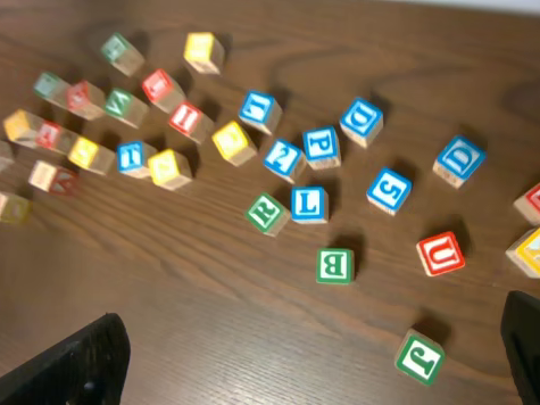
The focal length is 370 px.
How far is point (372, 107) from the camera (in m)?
0.344
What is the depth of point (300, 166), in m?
0.365
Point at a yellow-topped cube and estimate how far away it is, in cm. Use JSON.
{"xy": [231, 139], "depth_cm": 37.2}
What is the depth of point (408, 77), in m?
0.373
